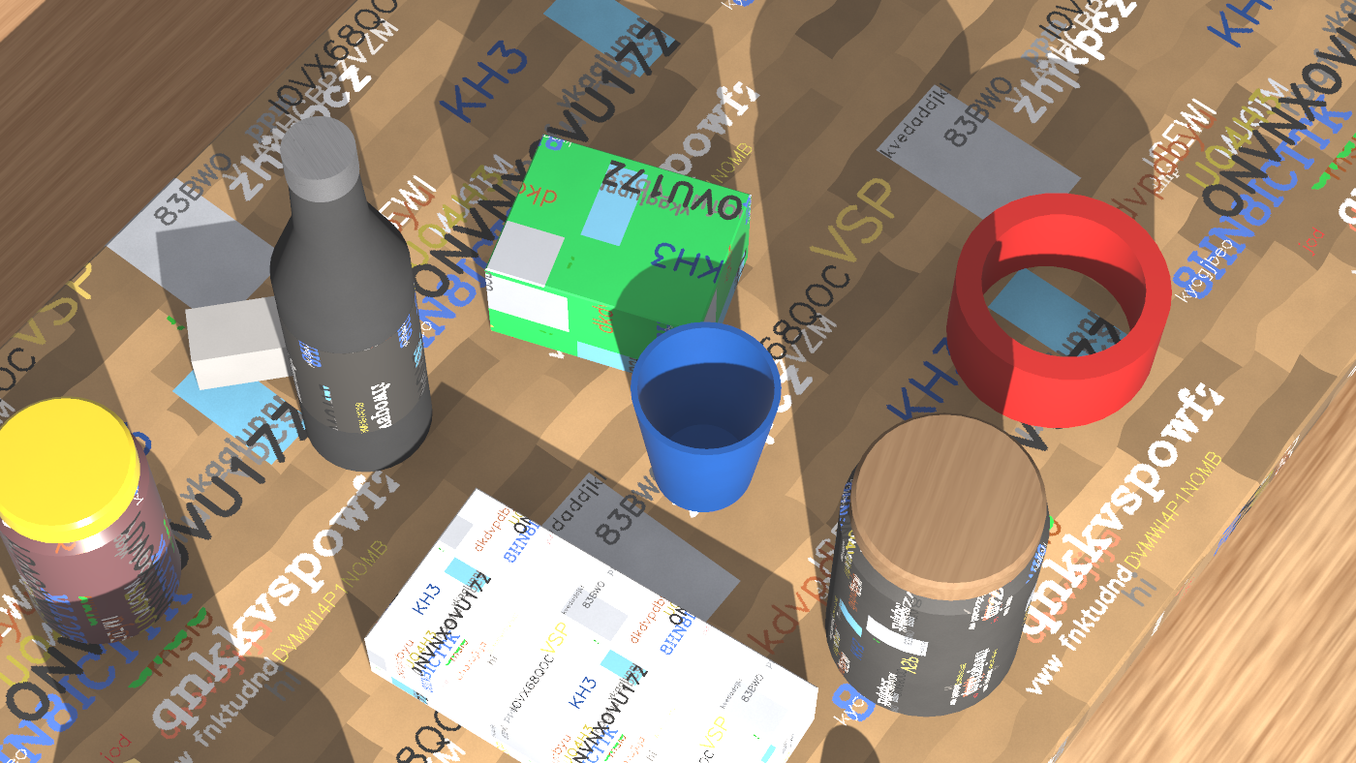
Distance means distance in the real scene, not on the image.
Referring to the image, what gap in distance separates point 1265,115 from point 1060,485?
9.24 inches

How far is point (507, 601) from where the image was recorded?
49.53 inches

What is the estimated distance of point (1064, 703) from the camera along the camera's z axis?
128.0 cm

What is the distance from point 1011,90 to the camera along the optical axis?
4.701 ft

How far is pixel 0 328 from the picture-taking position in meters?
1.733

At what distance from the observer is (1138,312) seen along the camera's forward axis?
1.345 m

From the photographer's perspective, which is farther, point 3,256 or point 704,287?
point 3,256

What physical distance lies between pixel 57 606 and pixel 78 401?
0.326ft

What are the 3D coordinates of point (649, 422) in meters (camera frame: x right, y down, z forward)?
(-0.012, 0.018, 1.255)

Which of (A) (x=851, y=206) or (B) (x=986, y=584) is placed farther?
(A) (x=851, y=206)

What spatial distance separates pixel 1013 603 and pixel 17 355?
493 millimetres

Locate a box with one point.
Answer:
(613,254)

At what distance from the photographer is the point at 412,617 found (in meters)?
1.254

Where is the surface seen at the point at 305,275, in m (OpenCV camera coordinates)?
(-0.155, -0.044, 1.193)

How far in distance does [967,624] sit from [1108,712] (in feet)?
2.784

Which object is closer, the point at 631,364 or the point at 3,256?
the point at 631,364

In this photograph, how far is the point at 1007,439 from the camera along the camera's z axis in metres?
1.186

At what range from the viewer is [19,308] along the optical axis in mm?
1738
